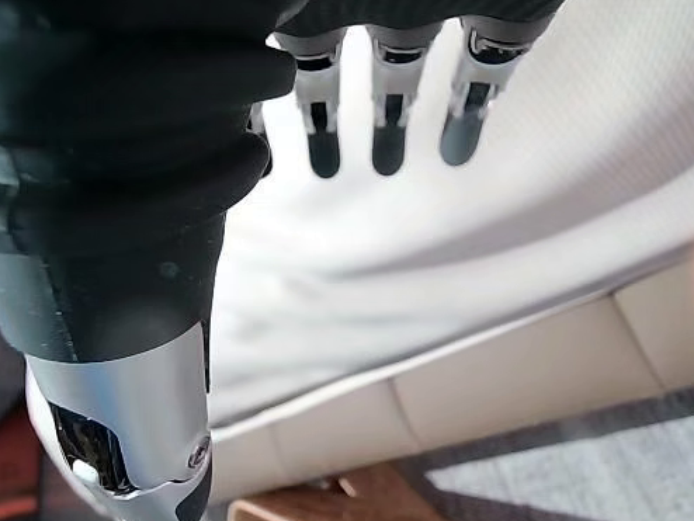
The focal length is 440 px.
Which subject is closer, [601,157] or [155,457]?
[155,457]

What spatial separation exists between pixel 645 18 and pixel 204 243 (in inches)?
9.33

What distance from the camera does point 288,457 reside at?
55.0cm

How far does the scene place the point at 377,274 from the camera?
0.319 metres

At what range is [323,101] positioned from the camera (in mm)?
143

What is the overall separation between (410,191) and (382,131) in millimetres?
123

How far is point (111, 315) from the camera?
0.194ft

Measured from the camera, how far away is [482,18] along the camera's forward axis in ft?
0.343

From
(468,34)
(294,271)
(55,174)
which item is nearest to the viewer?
(55,174)

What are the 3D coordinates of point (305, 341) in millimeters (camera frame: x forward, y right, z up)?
(387, -35, -71)

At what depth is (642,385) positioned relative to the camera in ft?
1.102

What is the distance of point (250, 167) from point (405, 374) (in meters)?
0.392

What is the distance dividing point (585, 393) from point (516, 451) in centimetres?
26.1

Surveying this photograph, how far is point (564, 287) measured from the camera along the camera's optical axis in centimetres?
30.8

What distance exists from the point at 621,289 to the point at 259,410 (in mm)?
405

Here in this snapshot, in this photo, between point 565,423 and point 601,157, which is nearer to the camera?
point 601,157

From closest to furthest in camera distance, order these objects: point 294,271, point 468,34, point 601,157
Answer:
point 468,34
point 601,157
point 294,271

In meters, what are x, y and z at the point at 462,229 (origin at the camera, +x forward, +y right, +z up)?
(0.280, 0.073, 0.020)

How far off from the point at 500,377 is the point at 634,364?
0.095 m

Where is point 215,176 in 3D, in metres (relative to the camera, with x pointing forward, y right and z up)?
(0.061, -0.018, 0.012)

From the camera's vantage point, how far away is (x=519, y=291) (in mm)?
312

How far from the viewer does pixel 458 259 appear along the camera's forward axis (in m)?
0.301

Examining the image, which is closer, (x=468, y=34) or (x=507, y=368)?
(x=468, y=34)
